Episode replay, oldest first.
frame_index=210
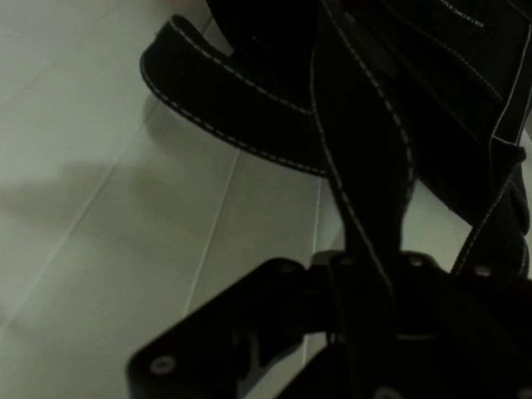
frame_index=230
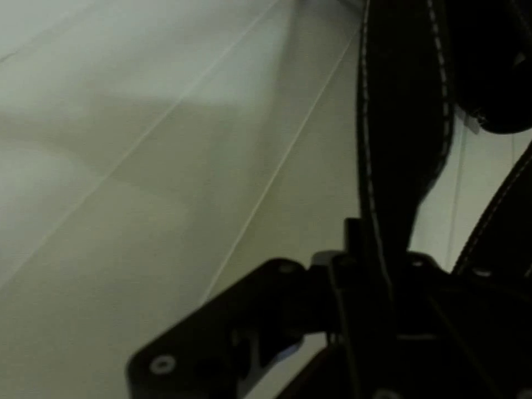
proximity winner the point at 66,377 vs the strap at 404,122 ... strap at 404,122
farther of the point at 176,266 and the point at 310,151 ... point at 310,151
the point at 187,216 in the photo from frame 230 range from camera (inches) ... 9.8
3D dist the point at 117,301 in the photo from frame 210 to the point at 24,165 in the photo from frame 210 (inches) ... 4.4
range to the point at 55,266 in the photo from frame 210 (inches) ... 9.5
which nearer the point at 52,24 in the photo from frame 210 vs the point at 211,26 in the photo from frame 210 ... point at 52,24 in the photo from frame 210
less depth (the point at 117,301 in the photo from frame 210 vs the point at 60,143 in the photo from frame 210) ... point at 117,301 in the photo from frame 210
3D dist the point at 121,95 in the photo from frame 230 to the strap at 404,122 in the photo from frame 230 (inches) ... 7.4
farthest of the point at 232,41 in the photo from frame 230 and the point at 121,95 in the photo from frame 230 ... point at 232,41 in the photo from frame 230
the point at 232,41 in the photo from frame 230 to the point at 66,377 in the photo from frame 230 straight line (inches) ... 10.6
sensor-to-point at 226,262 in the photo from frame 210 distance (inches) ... 11.4
